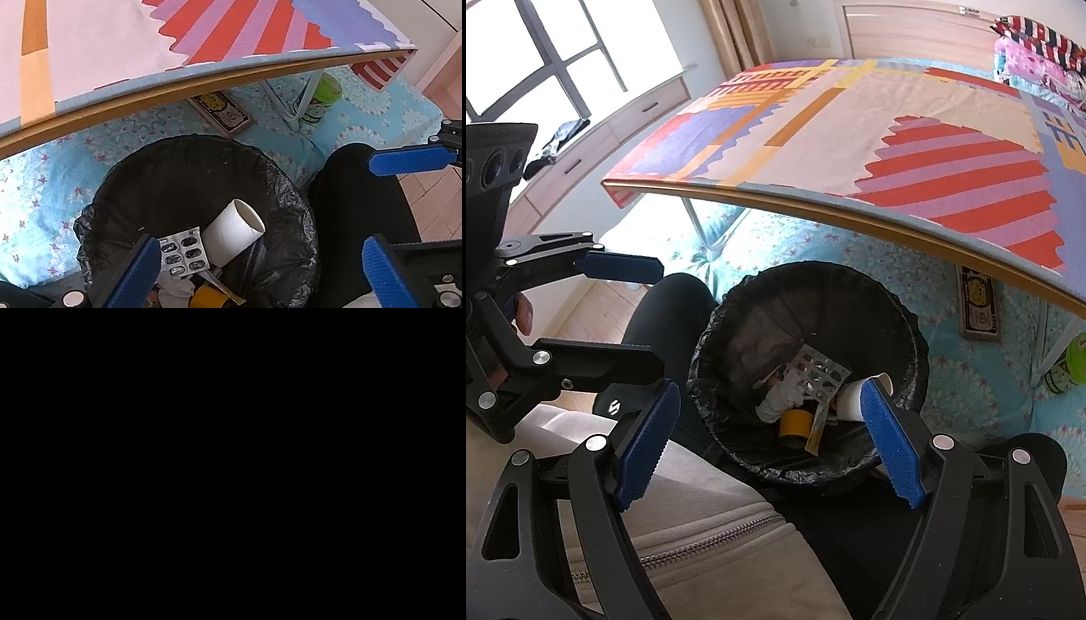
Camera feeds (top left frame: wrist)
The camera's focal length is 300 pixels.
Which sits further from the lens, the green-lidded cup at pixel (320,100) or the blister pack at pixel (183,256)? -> The green-lidded cup.
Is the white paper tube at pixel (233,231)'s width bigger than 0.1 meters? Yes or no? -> No.
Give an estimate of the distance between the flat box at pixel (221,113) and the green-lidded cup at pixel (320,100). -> Approx. 0.192 meters.
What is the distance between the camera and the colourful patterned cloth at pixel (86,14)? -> Approx. 0.213 meters.
